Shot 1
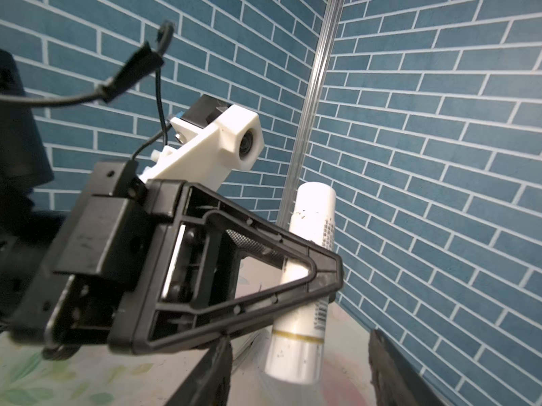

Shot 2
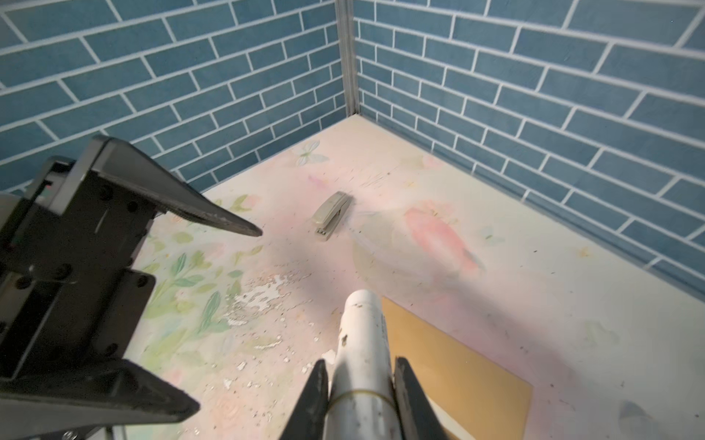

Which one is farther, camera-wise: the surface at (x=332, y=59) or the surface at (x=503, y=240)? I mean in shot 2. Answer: the surface at (x=332, y=59)
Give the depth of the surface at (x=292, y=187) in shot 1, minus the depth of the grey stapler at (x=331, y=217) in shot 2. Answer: 341mm
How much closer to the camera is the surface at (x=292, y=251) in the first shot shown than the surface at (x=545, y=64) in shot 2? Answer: 294mm
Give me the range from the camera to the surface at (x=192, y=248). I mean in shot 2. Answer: 494mm
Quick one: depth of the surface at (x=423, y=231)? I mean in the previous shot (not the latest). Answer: 482mm
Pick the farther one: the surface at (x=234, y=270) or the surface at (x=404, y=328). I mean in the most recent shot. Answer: the surface at (x=234, y=270)
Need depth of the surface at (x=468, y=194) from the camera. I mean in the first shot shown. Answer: 417mm
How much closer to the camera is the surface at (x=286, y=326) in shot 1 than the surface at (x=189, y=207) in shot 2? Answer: 32mm
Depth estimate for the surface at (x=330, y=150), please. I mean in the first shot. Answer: 705mm
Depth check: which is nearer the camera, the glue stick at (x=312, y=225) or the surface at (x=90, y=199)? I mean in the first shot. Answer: the surface at (x=90, y=199)
